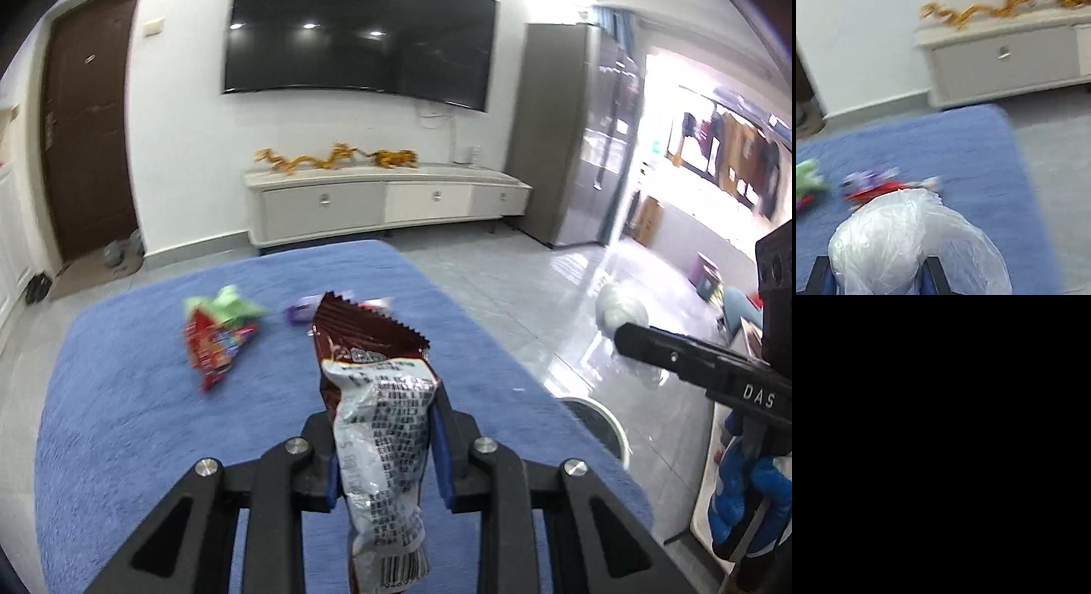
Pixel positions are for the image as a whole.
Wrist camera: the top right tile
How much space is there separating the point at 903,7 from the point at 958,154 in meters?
1.226

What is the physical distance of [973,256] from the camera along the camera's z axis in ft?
0.409

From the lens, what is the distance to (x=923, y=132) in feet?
1.639

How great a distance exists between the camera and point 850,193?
1.234 ft

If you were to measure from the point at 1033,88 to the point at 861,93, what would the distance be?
839 mm

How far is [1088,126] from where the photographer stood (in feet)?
4.243

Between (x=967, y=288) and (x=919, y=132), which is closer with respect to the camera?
(x=967, y=288)

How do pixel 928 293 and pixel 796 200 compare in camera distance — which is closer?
pixel 928 293

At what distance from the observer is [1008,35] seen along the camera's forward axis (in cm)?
126.6

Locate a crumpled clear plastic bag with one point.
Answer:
(905, 256)

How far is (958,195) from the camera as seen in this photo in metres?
0.366

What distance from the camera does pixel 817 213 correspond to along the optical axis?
0.388 metres

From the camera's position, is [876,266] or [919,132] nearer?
[876,266]

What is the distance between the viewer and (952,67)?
1323 millimetres

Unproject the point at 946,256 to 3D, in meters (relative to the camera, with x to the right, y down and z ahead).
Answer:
(0.002, 0.040, 0.121)

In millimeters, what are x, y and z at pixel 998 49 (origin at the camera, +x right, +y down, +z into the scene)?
(224, -383, 1293)

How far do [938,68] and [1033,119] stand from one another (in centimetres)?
45.2

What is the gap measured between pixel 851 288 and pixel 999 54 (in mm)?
1295
